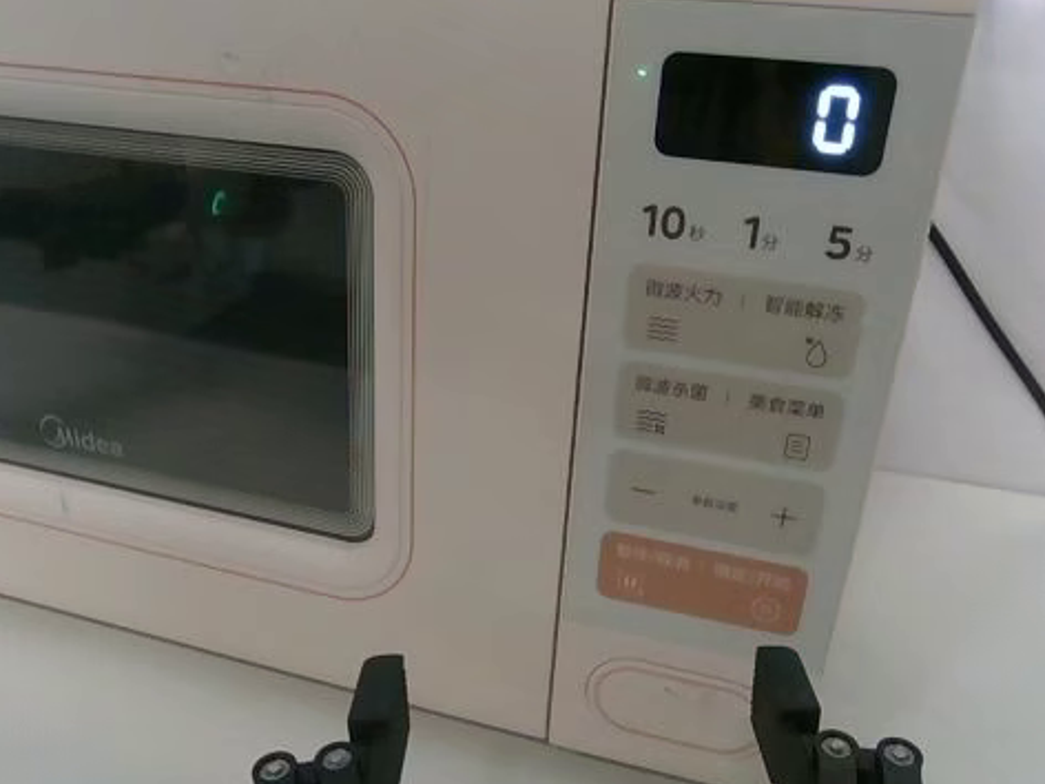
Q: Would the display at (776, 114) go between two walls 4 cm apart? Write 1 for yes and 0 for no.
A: 1
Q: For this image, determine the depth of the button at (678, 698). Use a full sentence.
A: The range from the camera to the button at (678, 698) is 26.6 cm.
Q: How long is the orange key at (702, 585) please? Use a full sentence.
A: At its longest, the orange key at (702, 585) measures roughly 5.8 cm.
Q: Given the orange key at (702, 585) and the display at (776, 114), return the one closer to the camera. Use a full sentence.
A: Between the orange key at (702, 585) and the display at (776, 114), the one closer to the camera is the display.
